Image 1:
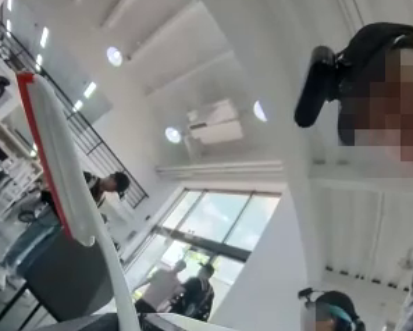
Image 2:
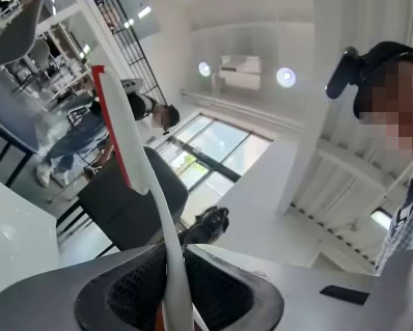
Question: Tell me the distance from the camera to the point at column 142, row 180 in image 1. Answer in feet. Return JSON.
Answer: {"result_ft": 22.4}

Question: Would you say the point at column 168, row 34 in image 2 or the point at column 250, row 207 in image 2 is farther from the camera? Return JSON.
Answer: {"result": "point at column 168, row 34 in image 2"}

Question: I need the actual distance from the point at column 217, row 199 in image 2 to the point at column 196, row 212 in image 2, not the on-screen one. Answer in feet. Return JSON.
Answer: {"result_ft": 2.0}

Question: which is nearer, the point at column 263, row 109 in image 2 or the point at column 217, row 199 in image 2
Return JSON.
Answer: {"result": "point at column 217, row 199 in image 2"}

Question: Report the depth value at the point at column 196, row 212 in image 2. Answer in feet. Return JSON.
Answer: {"result_ft": 12.8}

